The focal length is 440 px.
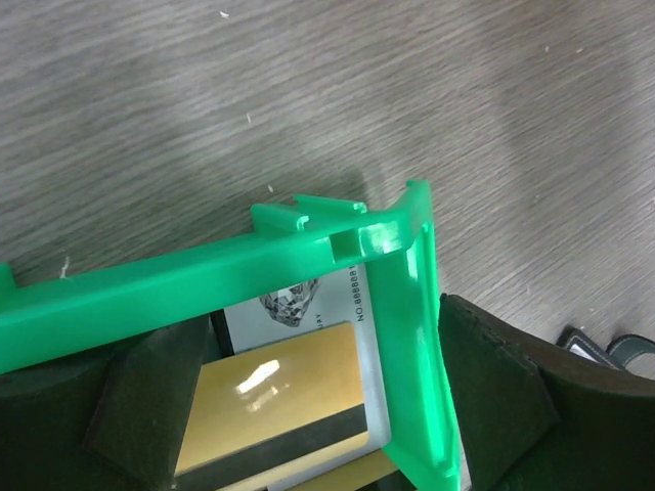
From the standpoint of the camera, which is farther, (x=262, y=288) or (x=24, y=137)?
(x=24, y=137)

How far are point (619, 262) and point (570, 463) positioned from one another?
0.229 metres

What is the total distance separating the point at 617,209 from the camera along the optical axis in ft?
0.809

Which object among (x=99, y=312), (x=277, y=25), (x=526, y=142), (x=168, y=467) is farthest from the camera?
(x=526, y=142)

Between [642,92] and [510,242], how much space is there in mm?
118

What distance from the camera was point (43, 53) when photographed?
13.8 centimetres

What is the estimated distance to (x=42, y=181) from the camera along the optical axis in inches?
5.65

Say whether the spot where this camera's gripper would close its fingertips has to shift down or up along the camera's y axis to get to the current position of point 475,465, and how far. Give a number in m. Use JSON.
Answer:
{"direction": "down", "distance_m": 0.038}

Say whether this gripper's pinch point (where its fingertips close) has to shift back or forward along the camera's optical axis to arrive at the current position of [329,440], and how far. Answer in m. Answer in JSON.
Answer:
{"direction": "forward", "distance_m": 0.023}

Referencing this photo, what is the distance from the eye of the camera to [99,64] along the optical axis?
14.5 centimetres

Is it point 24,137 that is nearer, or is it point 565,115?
point 24,137

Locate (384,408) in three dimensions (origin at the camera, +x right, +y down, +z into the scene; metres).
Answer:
(0.023, 0.067, 0.181)

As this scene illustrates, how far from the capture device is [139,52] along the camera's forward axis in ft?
0.486

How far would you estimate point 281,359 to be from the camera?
0.160m

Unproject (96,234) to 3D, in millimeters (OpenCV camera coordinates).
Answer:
(-80, -4, 152)

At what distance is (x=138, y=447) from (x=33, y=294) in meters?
0.061

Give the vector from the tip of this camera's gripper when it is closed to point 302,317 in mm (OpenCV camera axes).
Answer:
(-7, 8, 12)

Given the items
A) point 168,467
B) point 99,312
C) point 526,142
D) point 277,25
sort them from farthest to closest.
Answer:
point 526,142 > point 277,25 > point 168,467 > point 99,312

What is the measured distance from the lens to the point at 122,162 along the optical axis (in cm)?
15.2

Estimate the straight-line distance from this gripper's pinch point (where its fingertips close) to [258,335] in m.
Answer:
0.027

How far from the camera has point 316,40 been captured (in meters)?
0.170

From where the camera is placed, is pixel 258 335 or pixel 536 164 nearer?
pixel 258 335

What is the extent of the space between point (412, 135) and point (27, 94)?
0.466 ft

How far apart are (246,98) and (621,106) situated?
20.3 cm

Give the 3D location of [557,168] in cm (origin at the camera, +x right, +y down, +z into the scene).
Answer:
(11.8, -4.0, 22.5)

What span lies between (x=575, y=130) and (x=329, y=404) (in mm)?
184

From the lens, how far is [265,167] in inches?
6.70
